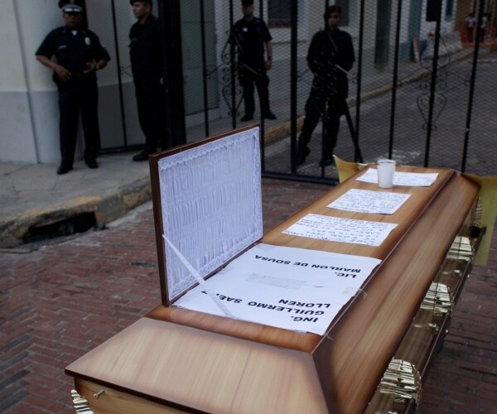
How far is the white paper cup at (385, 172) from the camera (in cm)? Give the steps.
Edges: (386, 158), (386, 188)
True size ≈ 13.5 cm
Size in pixels = 188 − 158 = 30 px
Focal length ≈ 540 px
Depth = focal length × true size / size in pixels = 540 × 13.5 / 30 = 243.0 cm
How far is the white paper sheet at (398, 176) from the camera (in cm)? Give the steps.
Edges: (360, 175), (435, 180)
True size ≈ 36.2 cm
Size in pixels = √((435 − 360)² + (180 − 175)²) = 75 px
Depth = focal length × true size / size in pixels = 540 × 36.2 / 75 = 260.6 cm
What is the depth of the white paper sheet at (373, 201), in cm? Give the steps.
Edges: (326, 206), (410, 194)
True size ≈ 35.3 cm
Size in pixels = √((410 − 326)² + (206 − 194)²) = 85 px
Depth = focal length × true size / size in pixels = 540 × 35.3 / 85 = 224.3 cm
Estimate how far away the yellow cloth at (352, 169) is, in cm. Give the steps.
Edges: (334, 164), (368, 164)
True size ≈ 18.6 cm
Size in pixels = 368 − 334 = 34 px
Depth = focal length × true size / size in pixels = 540 × 18.6 / 34 = 295.4 cm
